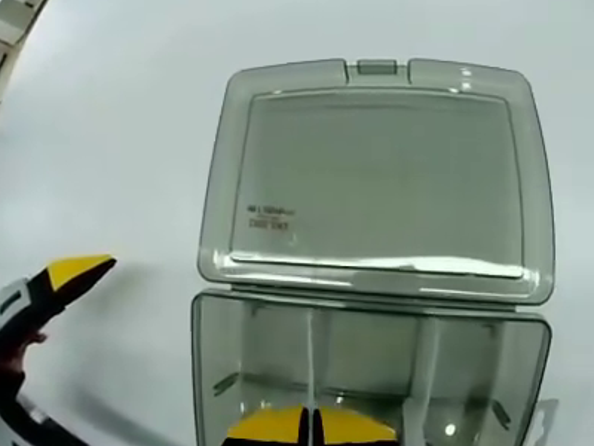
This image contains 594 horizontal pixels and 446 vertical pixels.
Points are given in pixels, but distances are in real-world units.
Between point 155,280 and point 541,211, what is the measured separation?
0.234 metres

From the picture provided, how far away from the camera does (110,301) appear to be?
8.51 inches

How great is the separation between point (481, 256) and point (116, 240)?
24.4 centimetres

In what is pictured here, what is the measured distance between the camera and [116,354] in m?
0.210

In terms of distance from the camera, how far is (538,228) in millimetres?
111

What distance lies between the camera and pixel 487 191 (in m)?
0.126

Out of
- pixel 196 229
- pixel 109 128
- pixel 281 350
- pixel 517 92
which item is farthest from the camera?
pixel 109 128

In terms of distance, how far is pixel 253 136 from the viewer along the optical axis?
16.3 cm

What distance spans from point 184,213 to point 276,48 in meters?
0.131

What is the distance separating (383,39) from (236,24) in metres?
0.116

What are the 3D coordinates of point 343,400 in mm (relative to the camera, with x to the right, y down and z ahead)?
(26, 99, 155)

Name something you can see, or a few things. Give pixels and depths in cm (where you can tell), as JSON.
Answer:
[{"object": "open grey-tinted plastic box", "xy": [216, 350], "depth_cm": 14.8}, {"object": "thin clear plastic divider", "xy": [312, 350]}]

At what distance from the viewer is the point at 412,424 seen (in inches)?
5.56

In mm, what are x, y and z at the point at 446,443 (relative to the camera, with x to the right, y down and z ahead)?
(86, 124, 133)

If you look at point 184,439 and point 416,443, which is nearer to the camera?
point 416,443

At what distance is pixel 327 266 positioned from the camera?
138 millimetres

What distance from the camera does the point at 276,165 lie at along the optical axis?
0.157 meters

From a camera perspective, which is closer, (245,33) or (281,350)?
(281,350)
